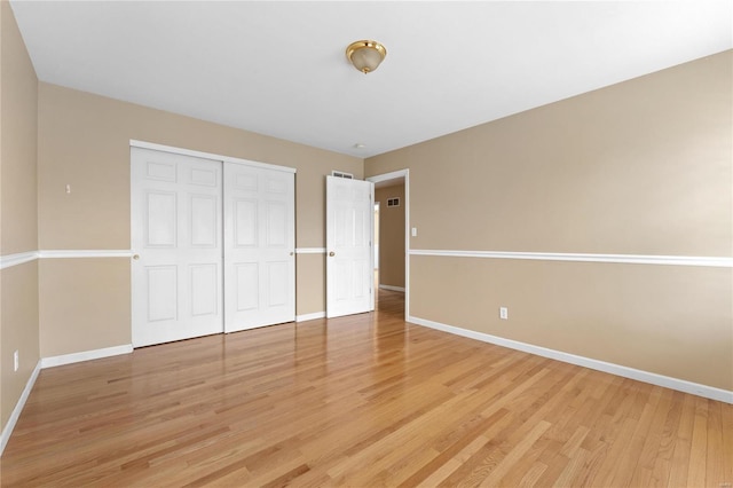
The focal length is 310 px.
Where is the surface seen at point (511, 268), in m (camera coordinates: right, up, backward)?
(1.55, -0.26, -3.36)

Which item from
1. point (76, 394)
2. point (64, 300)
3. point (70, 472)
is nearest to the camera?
point (70, 472)

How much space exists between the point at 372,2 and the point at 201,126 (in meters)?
2.62

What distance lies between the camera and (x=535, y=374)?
2.67 meters

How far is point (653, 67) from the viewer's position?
2.44 metres

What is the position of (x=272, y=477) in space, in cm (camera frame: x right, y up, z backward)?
(-45, -110, -148)

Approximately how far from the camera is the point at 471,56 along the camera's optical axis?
231 cm

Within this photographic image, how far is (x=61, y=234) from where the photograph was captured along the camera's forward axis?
279 cm

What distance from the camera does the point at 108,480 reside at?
4.76 ft

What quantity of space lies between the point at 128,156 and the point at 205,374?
88.9 inches

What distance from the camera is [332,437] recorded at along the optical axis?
5.88ft

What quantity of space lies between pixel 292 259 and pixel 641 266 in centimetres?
373

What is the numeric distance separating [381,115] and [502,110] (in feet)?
4.08

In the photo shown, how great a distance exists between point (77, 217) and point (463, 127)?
4.06 metres

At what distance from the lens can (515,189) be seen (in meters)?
3.32

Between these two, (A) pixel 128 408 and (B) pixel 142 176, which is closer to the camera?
(A) pixel 128 408

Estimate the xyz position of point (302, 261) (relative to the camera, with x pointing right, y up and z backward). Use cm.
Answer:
(-90, -25, -445)

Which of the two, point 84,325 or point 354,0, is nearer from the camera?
point 354,0

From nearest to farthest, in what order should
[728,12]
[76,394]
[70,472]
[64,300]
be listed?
[70,472] → [728,12] → [76,394] → [64,300]

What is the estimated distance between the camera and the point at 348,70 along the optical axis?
2504 millimetres

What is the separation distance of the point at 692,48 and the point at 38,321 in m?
5.48

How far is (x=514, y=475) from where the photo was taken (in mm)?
1503

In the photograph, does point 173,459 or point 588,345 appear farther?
point 588,345
